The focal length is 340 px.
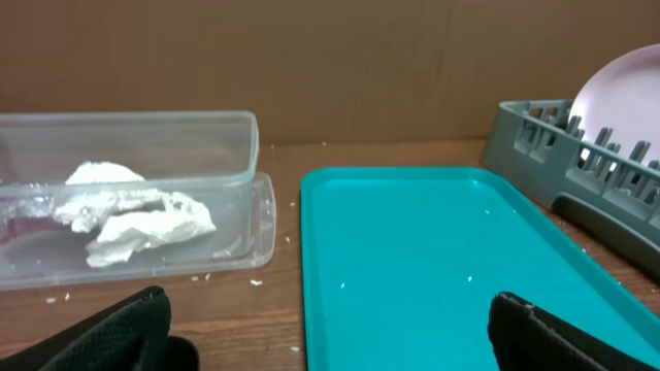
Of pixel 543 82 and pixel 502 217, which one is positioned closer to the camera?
pixel 502 217

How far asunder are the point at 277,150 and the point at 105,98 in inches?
11.21

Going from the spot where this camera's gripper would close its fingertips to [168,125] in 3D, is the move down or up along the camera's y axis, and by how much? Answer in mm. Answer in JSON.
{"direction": "up", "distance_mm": 110}

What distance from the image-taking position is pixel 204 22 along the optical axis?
0.499 metres

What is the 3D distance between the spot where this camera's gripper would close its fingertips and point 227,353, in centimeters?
20.4

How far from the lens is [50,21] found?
46.9cm

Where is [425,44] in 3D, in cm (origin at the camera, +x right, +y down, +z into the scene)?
(16.1, -24.3, 57.0)

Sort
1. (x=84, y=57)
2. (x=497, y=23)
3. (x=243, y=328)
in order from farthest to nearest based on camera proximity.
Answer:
(x=497, y=23) → (x=84, y=57) → (x=243, y=328)

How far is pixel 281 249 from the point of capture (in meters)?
0.365

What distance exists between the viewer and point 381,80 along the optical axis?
0.590 m

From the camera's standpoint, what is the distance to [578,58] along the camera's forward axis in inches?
25.01

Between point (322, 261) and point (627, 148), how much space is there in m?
0.481

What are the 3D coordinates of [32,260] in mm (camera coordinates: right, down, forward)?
(-283, 70, 314)

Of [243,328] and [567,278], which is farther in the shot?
[567,278]

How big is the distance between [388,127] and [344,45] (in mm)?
172

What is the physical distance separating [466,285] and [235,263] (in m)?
0.230

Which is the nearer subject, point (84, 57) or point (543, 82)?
point (84, 57)

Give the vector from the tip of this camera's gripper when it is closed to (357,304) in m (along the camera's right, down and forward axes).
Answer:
(0.025, 0.072, 0.206)

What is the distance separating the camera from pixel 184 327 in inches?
10.84

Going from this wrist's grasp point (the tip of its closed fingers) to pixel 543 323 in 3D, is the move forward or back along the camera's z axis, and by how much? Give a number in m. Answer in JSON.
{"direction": "back", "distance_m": 0.022}

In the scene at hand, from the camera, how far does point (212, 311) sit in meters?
0.290

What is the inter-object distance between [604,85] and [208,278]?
646 mm

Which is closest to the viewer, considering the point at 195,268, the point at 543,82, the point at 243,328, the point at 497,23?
the point at 243,328

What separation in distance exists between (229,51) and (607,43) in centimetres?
69.8

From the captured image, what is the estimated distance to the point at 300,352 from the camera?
0.262m

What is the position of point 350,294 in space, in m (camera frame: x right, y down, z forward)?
(0.018, 0.100, 0.312)

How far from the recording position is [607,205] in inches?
15.31
